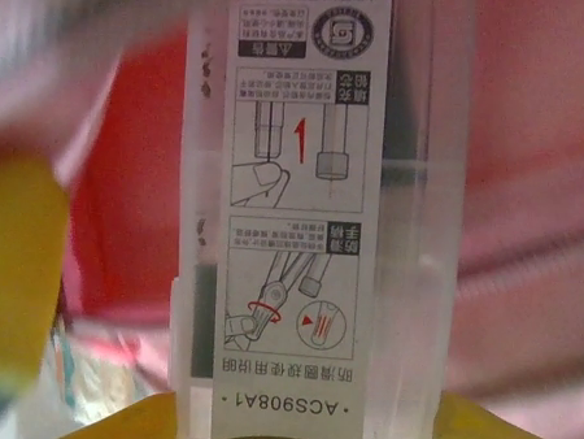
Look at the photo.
Measured from the camera, the closer of the spot at pixel (x=382, y=251) and the spot at pixel (x=540, y=325) is the spot at pixel (x=382, y=251).
The actual distance between the spot at pixel (x=428, y=183) and the spot at pixel (x=537, y=68) is close to fifteen centimetres.
The spot at pixel (x=540, y=325) and the spot at pixel (x=190, y=173) sit about nineteen centimetres from each other.
From where the picture was taken, the spot at pixel (x=537, y=68) is about nineteen centimetres away.
The spot at pixel (x=190, y=173) has a depth from the camera of seven centimetres.
Measured point to point, the spot at pixel (x=382, y=251) and the spot at pixel (x=191, y=360) are three centimetres apart.
The estimated depth of the spot at pixel (x=191, y=360) from the camera is seven centimetres.
